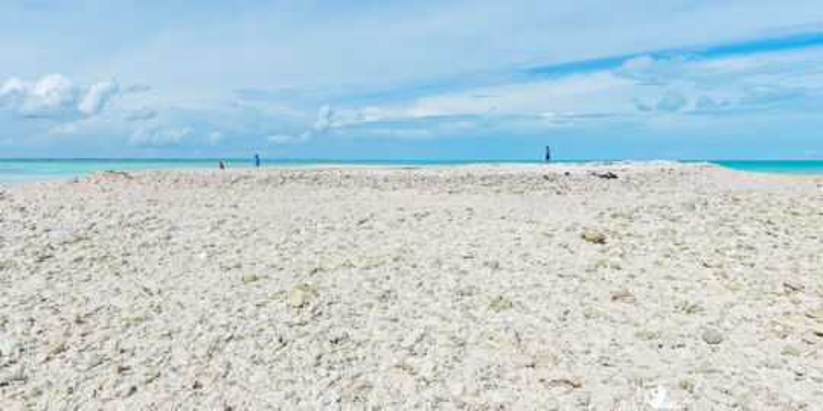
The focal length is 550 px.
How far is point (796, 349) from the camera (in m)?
5.18
